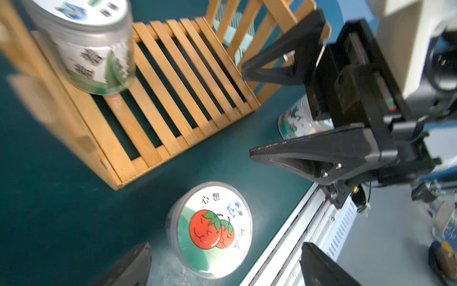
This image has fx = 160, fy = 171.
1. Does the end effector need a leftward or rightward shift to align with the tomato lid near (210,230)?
Left.
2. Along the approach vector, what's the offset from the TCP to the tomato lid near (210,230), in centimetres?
4.3 cm.
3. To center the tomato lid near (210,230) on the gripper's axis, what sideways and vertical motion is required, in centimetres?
Left 1.4 cm and down 3.9 cm.
